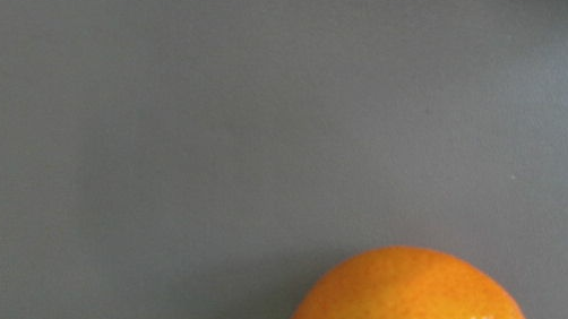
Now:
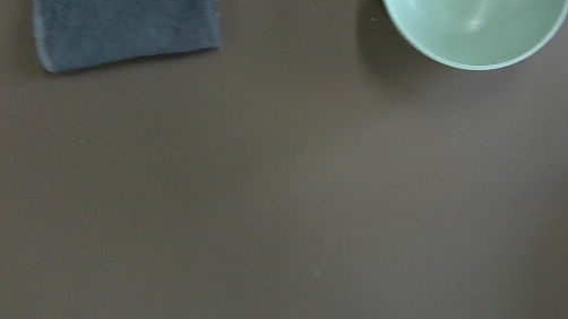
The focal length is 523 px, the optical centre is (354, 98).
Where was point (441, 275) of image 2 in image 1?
out of view
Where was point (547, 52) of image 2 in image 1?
out of view
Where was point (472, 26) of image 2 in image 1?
out of view
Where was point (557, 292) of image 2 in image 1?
out of view
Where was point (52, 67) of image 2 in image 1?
out of view
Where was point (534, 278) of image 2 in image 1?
out of view
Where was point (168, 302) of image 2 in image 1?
out of view
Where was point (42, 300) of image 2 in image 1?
out of view
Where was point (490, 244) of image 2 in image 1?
out of view
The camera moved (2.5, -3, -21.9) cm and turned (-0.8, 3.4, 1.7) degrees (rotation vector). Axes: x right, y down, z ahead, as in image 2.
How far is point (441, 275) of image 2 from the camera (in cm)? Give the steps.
Match in image 1: out of view, so can't triangulate
Estimated depth: about 40.0 cm
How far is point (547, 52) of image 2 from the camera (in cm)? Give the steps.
Match in image 1: out of view, so can't triangulate
Estimated depth: about 41.3 cm
